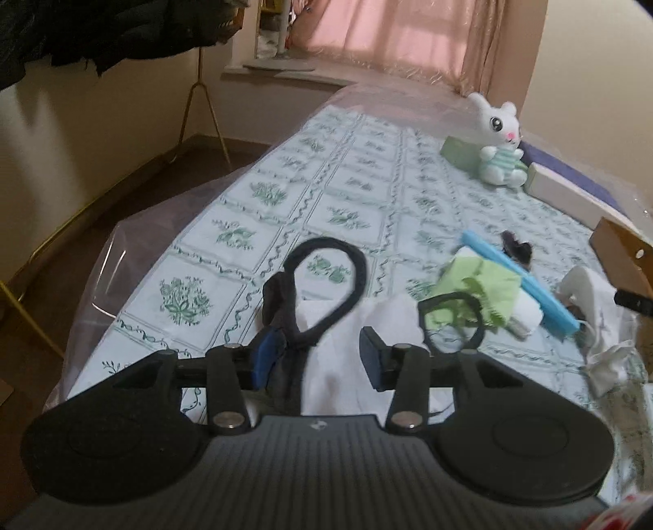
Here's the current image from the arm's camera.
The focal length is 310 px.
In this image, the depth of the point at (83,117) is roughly 74.1 centimeters.
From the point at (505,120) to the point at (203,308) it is 58.3 centimeters.
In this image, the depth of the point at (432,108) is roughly 93.3 centimeters.
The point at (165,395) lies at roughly 6.3 centimeters from the camera.
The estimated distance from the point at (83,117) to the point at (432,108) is 124.5 centimeters.
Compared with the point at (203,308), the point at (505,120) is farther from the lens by 23.0 centimeters.
